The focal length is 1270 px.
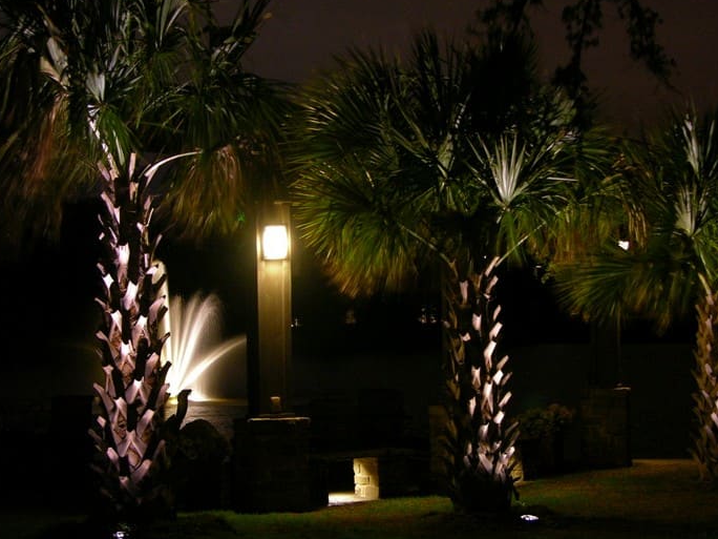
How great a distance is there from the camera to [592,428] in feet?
56.9

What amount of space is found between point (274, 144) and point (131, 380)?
2.61 m

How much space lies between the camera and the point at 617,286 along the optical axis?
13.7m

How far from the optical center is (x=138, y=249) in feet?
36.1

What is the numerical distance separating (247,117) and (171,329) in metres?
25.6

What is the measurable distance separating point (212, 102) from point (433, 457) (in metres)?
5.68

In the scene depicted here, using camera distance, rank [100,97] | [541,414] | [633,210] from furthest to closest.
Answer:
[541,414] → [633,210] → [100,97]

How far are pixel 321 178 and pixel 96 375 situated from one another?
115 ft

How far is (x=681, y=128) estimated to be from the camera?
45.2ft

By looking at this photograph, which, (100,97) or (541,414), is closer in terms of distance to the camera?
(100,97)

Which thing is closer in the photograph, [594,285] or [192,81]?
[192,81]

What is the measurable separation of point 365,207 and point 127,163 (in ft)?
7.11

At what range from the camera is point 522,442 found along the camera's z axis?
16074mm

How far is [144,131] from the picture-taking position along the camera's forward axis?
11.6 metres

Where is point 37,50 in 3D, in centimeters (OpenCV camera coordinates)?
(-265, -180, 1069)

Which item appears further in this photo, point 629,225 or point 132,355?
point 629,225

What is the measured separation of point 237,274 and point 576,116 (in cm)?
758

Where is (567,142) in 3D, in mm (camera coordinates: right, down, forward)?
(1916, -1168, 11705)

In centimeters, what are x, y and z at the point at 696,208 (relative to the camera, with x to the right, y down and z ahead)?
(362, -65, 1357)

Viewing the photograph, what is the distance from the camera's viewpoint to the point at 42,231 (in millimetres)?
12164

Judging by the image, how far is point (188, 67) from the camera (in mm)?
11030

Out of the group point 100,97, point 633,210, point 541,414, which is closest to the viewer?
point 100,97

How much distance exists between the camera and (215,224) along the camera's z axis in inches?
510
